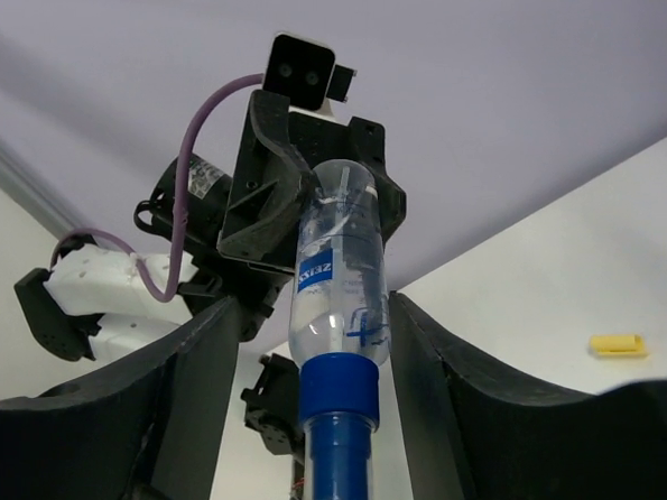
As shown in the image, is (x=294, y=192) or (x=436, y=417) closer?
(x=436, y=417)

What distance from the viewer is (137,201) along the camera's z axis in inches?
25.01

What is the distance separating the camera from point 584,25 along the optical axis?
56.7 cm

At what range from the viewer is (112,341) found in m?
0.46

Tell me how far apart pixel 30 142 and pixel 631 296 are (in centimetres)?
75.6

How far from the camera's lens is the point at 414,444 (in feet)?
0.35

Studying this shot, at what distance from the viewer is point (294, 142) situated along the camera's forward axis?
264 millimetres

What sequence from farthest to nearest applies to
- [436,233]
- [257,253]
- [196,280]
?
[436,233], [196,280], [257,253]

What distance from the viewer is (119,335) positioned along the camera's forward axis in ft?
1.51

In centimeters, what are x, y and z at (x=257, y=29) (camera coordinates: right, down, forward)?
(-9.5, -27.3, 54.3)

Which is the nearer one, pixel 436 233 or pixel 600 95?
pixel 600 95

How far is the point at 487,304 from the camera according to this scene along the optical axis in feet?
1.88

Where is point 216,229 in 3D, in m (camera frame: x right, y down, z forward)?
(-0.084, -0.015, 0.318)

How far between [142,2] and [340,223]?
50.6 cm

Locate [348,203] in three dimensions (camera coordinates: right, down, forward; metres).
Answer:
(0.005, -0.017, 0.164)

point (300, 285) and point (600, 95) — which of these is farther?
point (600, 95)

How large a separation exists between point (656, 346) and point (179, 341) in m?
0.44

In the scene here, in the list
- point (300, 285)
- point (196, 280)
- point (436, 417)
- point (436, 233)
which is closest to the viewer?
point (436, 417)

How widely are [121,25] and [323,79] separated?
0.38 meters

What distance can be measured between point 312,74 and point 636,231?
43.6 centimetres

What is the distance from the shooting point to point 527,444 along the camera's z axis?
4.8 centimetres

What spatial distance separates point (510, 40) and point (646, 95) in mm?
204

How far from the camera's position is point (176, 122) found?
0.58 metres
